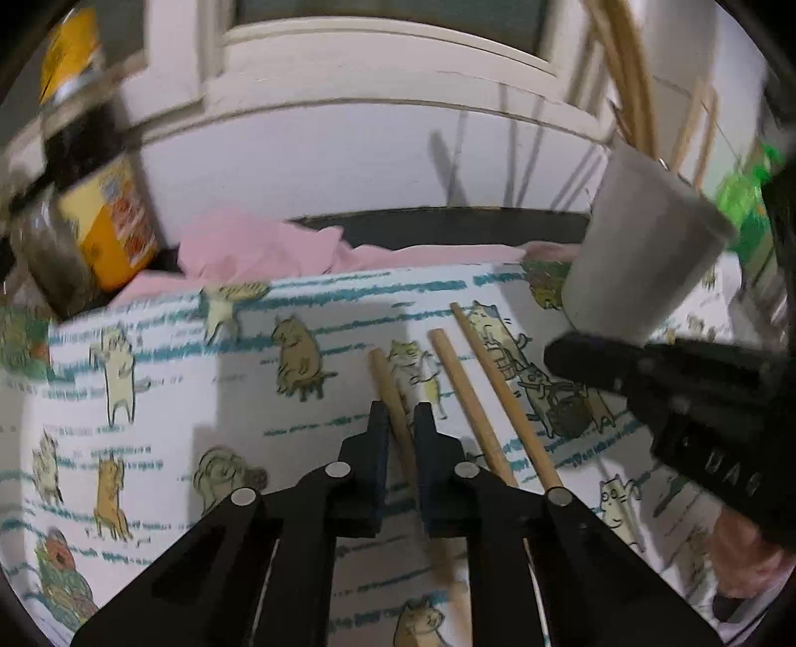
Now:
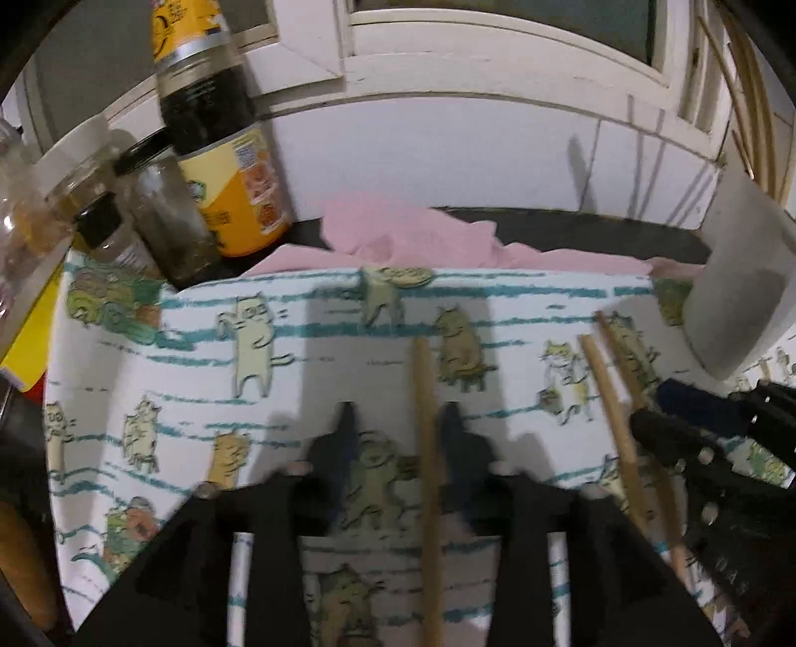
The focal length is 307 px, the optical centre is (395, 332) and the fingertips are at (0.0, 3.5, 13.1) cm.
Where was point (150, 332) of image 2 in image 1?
[42, 369]
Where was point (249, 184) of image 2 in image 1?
[114, 217]
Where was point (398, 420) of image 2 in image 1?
[242, 433]
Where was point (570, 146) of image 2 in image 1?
[432, 140]
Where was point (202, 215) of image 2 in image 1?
[81, 250]
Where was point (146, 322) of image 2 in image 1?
[39, 360]
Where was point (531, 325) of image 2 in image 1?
[375, 326]
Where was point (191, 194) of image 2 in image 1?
[69, 231]
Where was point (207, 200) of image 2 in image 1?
[80, 236]
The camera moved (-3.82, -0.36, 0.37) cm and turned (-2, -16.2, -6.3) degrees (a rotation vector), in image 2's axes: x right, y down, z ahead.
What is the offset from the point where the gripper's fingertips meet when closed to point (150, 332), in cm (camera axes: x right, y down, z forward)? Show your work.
In image 1: (42, 369)
Lens distortion: too large to triangulate
Depth by eye ≈ 14.4 cm
Right of the camera ≈ -15.0 cm
Down from the camera ≈ 0.0 cm
From the fingertips = (right, down, depth) - fingertips = (-15.0, 0.0, 14.4) - (0.0, 3.5, 13.1) = (-15.0, -3.5, 1.3) cm
Is that point where the fingertips would close? no
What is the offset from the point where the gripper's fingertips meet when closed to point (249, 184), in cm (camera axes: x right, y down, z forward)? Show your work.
In image 1: (114, 217)
Lens distortion: too large to triangulate
Depth by eye ≈ 16.0 cm
Right of the camera ≈ -9.1 cm
Down from the camera ≈ -9.3 cm
From the fingertips = (right, down, depth) - fingertips = (-9.1, -9.3, 16.0) - (0.0, 3.5, 13.1) = (-9.1, -12.8, 2.9) cm
Is that point where the fingertips would close? no
